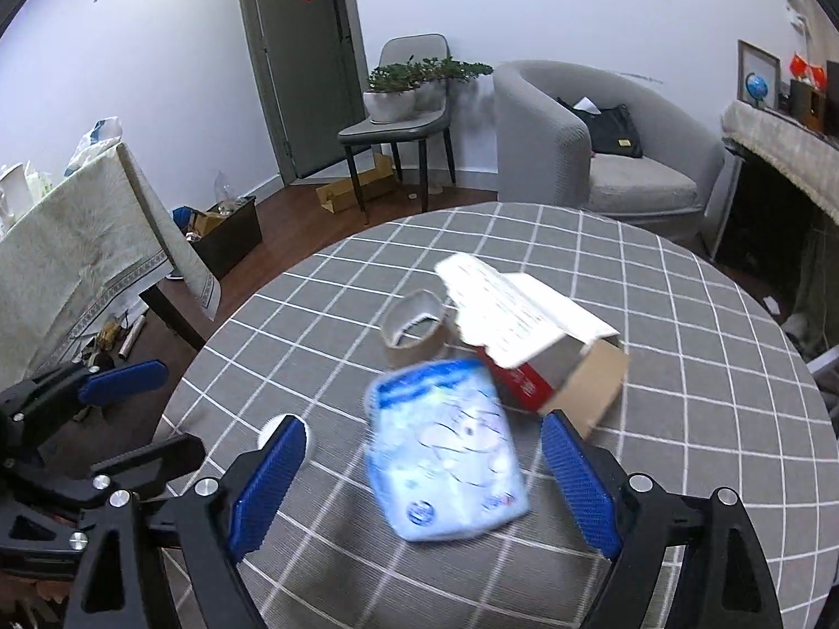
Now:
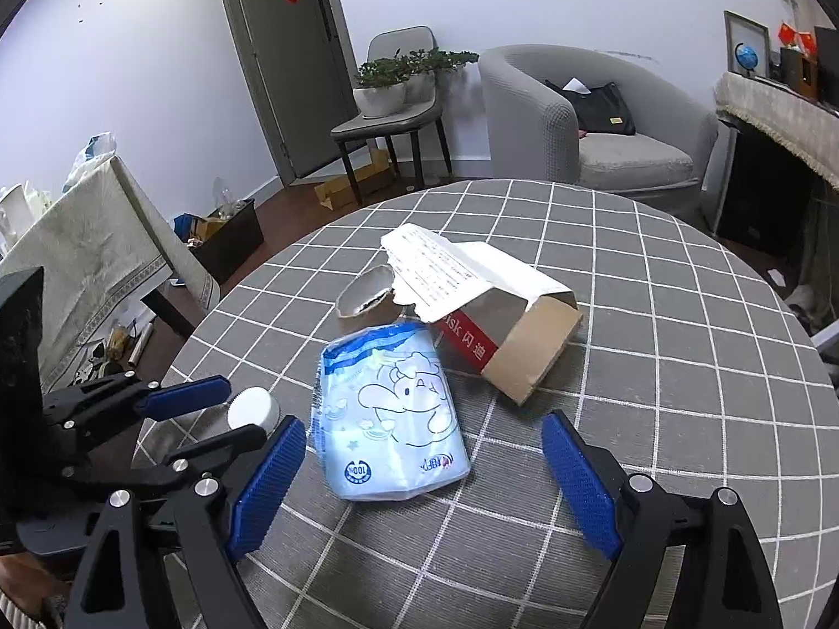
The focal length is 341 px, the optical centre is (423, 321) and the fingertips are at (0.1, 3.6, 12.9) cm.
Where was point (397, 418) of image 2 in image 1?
[459, 457]
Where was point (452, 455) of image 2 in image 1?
[513, 494]
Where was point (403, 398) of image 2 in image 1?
[465, 438]
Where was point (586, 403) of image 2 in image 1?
[626, 440]
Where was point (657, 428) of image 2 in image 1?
[686, 463]
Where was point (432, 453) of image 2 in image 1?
[494, 492]
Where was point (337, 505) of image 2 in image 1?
[396, 545]
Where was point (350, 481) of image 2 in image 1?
[413, 522]
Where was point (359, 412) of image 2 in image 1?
[418, 451]
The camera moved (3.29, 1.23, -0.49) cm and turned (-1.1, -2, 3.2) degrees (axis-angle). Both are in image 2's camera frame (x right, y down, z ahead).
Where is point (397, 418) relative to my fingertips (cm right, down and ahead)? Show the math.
In image 1: (459, 457)
Lens distortion: small
Without the rotation = (459, 457) rotated by (1.1, 2, -3.2) degrees = (478, 448)
Shift in x = 478 − 397 = 81 px
Pixels from centre = 478 − 423 = 55 px
Depth = (focal length × move right − pixels from centre × move ahead) ÷ shift = (341 × 3.29 − 55 × (-0.49)) ÷ 81 = (1121.89 − (-26.95)) ÷ 81 = 1148.84 ÷ 81 = 14.2 cm
Right of the camera = (x − centre x) × depth ÷ focal length = (397 − 423) × 14.2 ÷ 341 = -1.1 cm
Down from the camera = (y − centre y) × depth ÷ focal length = (418 − 321) × 14.2 ÷ 341 = 4.0 cm
Offset = (right, down, depth) − fingertips = (-1.1, 4.0, 14.2) − (0.1, 3.6, 12.9) = (-1.2, 0.4, 1.3) cm
Between the fingers? maybe
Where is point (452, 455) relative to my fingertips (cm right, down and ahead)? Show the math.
In image 1: (513, 494)
Lens distortion: too large to triangulate
Estimated depth ≈ 12.7 cm
Right of the camera ≈ 1.1 cm
Down from the camera ≈ 5.3 cm
Offset = (right, down, depth) − fingertips = (1.1, 5.3, 12.7) − (0.1, 3.6, 12.9) = (1.0, 1.7, -0.2) cm
Between the fingers? maybe
